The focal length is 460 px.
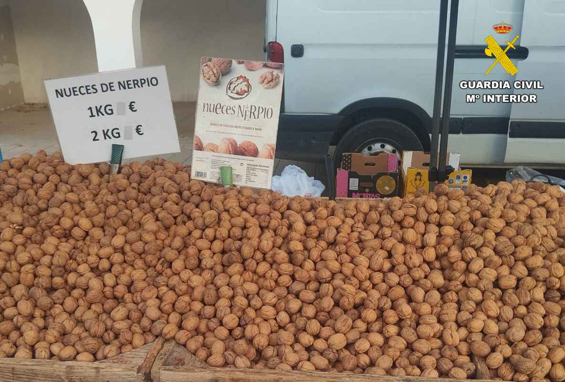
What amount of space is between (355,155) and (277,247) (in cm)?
206

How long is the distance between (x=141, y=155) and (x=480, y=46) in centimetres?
311

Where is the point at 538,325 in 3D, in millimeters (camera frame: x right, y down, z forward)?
(955, 503, 1727)

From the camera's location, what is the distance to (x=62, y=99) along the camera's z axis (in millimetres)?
2510

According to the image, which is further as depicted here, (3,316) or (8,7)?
(8,7)

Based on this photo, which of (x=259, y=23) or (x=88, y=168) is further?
(x=259, y=23)

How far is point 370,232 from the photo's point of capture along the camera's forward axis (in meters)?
2.06

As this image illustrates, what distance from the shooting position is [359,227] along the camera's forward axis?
2.10 metres

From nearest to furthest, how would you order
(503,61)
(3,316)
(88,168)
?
(3,316) → (88,168) → (503,61)

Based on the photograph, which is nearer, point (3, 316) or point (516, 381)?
point (516, 381)

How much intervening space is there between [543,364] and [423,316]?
42cm

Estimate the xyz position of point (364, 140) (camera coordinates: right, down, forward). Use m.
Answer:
(0.78, -0.48, 4.40)

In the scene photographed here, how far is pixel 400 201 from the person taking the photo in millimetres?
2172

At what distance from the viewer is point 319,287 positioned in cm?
196

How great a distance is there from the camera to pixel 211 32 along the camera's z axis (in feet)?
33.8

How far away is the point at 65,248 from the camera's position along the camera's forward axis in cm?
210

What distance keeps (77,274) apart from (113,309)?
25 centimetres

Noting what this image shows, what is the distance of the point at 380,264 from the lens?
76.8 inches

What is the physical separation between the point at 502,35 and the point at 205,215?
331 cm

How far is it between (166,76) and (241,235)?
113cm

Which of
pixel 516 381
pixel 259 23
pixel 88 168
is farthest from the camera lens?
pixel 259 23

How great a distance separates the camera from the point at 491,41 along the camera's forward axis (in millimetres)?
4062

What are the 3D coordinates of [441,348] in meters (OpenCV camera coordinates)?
(0.60, 0.60, 1.75)
